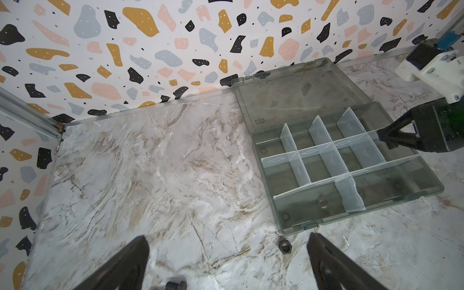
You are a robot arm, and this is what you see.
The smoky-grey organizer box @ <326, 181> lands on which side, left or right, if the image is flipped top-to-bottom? Right
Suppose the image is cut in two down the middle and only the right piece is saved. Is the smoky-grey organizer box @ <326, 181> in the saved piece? Yes
